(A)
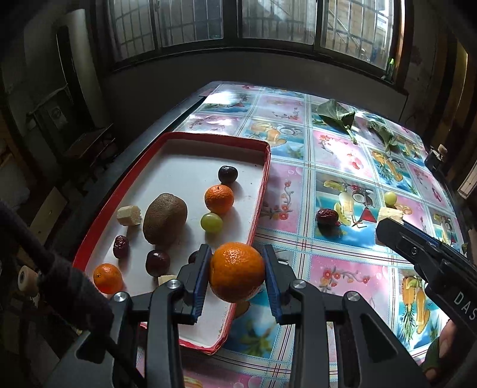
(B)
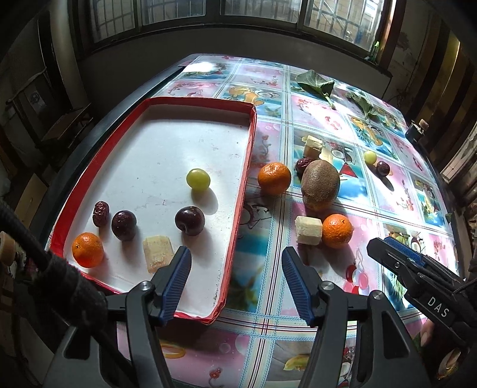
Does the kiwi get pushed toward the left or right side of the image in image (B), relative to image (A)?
right
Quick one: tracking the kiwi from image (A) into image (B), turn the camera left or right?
right
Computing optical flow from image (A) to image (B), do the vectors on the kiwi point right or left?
right
